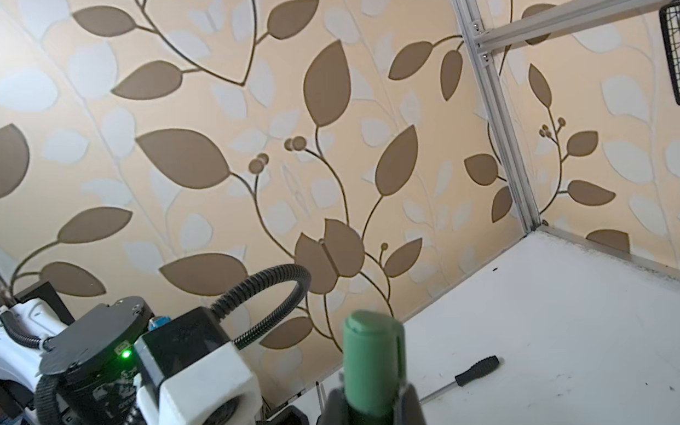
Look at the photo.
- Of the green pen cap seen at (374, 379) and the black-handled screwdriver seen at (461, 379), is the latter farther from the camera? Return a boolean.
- true
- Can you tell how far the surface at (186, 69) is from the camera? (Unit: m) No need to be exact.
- 0.65 m
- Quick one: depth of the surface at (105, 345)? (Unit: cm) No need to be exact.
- 22 cm
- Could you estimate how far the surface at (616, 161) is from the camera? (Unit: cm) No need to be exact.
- 59 cm
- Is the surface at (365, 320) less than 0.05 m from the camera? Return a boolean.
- false
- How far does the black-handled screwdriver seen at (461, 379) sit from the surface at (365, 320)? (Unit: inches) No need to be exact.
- 23 in
